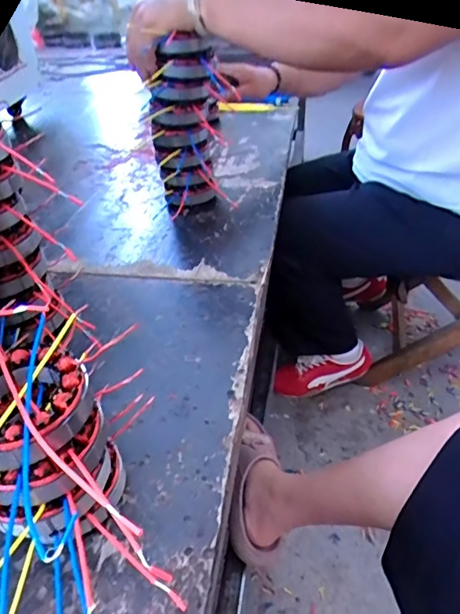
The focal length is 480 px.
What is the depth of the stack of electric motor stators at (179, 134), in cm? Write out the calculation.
Endpoints: (181, 33), (180, 213)
Real size: about 27.0 cm
Apparent size = sqrt((181 - 180)^2 + (213 - 33)^2) = 180 px
Depth = focal length * real size / apparent size = 480 * 27.0 / 180 = 72.0 cm
